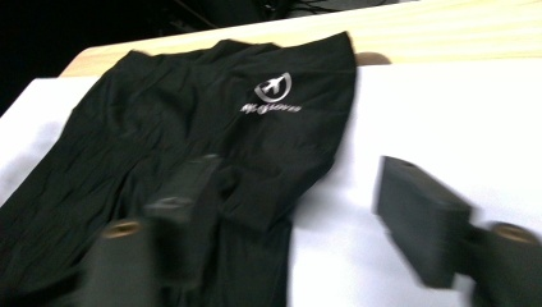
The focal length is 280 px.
**Relative to the camera, is the spot at pixel <403, 151> nearer than the spot at pixel <193, 36>?**
Yes.

**What's the camera depth reading for the spot at pixel <131, 83>? (in cm) Number only.**
30.7

**How far back from the lens is the spot at pixel <393, 256>? (in cm) Number only.**
12.7

**I need to know: is the spot at pixel <28, 230> over 39 cm from the camera?**
No.

**Depth estimate for the spot at pixel <35, 150>, please. (in cm) Number only.**
34.3

